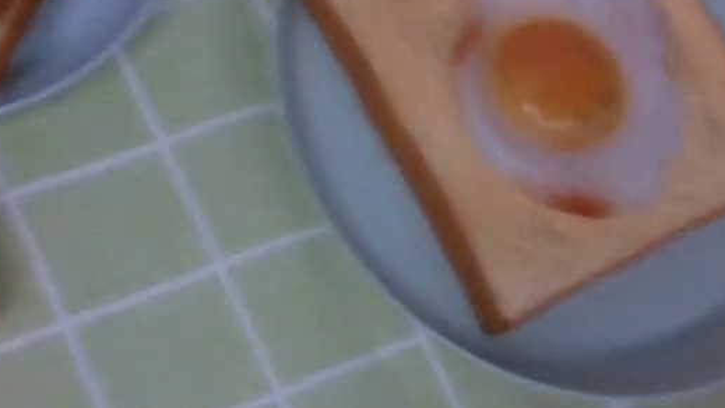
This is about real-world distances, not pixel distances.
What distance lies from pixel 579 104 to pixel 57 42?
152 millimetres

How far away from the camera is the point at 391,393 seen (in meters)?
0.361

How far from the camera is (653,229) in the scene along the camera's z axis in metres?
0.380

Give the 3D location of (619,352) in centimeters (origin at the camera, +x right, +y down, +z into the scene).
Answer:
(7.6, 4.5, 38.3)

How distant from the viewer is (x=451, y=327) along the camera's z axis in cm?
36.9

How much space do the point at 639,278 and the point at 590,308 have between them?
0.063ft

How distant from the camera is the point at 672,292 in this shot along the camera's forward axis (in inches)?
15.58

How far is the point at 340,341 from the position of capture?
0.361 metres

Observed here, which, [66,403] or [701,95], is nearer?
[66,403]

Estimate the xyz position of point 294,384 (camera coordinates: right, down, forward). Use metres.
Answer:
(-0.019, 0.051, 0.354)

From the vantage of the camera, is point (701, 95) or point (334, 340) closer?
point (334, 340)

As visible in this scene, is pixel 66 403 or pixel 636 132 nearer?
pixel 66 403

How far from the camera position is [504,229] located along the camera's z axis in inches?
14.45

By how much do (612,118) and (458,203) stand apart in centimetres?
5.5

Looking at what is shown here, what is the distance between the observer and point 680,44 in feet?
1.321

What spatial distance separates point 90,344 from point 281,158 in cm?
8.0

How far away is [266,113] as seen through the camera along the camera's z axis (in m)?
0.378

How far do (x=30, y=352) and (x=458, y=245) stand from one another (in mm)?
125

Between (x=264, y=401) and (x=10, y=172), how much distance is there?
97 mm

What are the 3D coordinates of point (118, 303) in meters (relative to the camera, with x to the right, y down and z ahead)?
(-0.068, 0.028, 0.347)

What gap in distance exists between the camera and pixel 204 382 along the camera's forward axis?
347 millimetres
